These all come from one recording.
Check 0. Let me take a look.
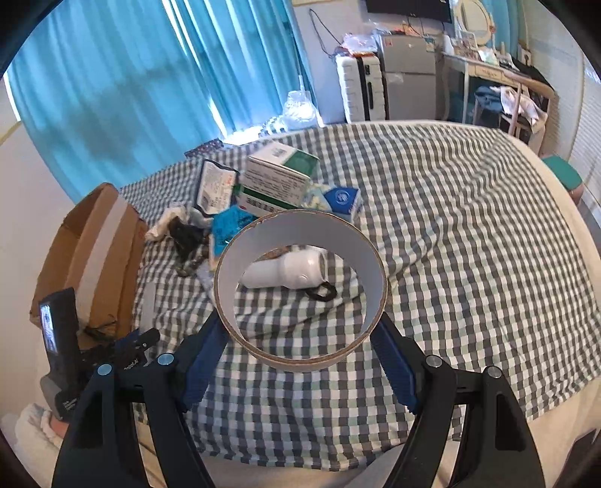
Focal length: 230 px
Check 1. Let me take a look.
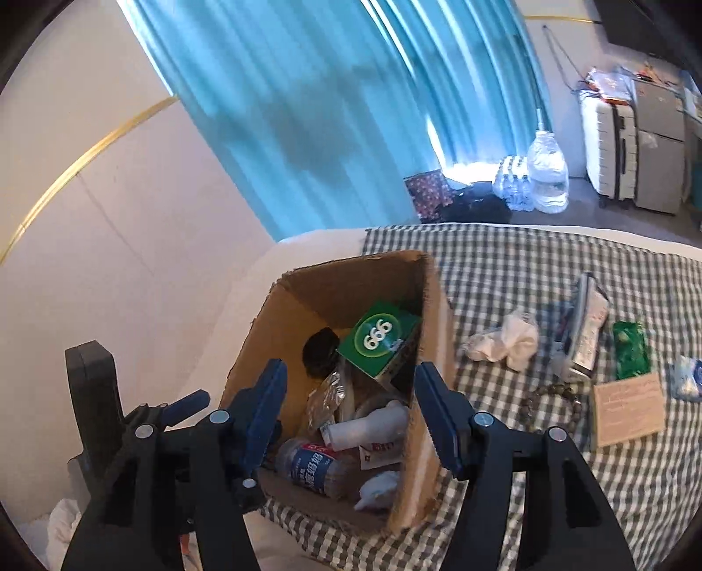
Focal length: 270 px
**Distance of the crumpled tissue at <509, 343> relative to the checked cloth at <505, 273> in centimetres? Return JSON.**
{"result_cm": 13.4}

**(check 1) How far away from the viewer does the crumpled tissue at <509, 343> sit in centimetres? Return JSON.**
{"result_cm": 27.2}

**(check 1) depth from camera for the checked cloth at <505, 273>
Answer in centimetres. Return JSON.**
{"result_cm": 36.0}

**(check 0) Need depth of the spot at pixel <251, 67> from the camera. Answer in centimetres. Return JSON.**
{"result_cm": 146.1}

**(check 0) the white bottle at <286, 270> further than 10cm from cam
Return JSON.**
{"result": true}

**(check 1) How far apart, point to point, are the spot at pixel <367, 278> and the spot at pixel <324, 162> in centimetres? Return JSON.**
{"result_cm": 77.7}

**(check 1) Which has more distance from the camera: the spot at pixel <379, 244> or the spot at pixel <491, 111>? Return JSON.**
{"result": "spot at pixel <491, 111>"}

